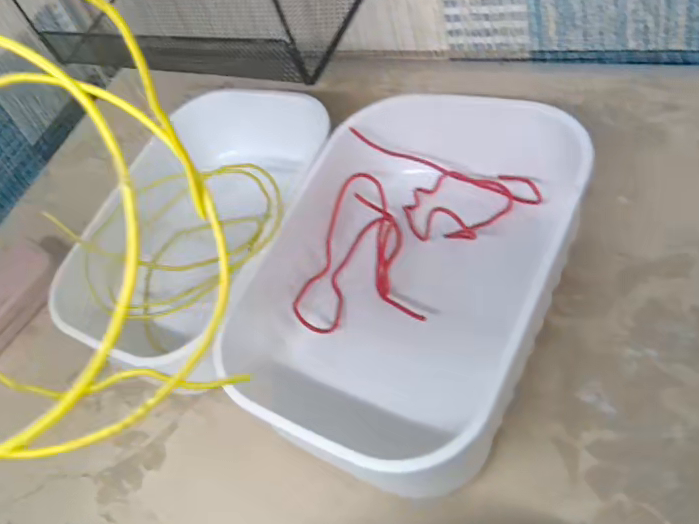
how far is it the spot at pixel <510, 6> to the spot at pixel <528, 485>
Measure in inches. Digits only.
14
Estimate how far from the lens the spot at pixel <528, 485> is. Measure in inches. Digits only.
16
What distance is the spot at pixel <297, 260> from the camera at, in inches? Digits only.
19
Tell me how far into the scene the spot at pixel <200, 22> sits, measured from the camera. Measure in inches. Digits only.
28
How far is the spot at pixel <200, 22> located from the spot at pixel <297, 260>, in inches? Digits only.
14
